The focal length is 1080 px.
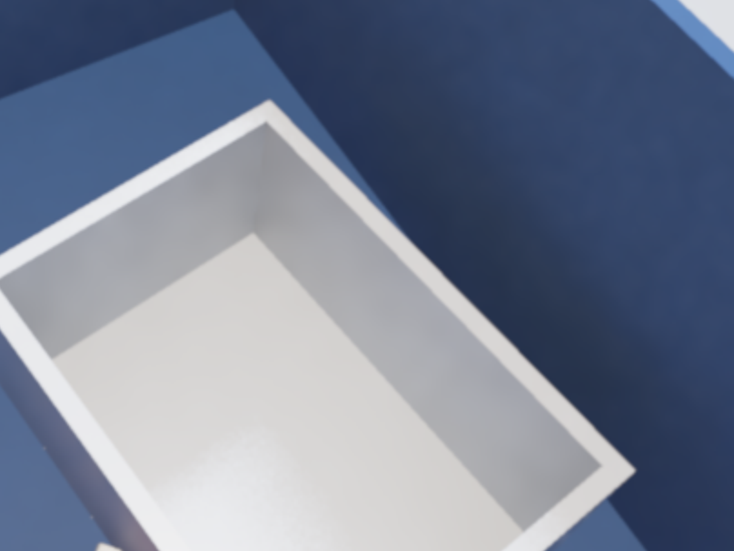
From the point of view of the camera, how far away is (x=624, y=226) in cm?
30.5

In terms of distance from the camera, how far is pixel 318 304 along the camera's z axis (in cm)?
39.3

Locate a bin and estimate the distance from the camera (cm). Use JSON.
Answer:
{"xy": [284, 404], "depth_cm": 37.2}

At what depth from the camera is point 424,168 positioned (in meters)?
0.384

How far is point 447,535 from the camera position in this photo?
1.175 feet

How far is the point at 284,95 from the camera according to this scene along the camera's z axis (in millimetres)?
444

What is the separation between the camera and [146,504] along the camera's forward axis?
278 millimetres

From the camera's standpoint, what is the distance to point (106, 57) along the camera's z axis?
440mm
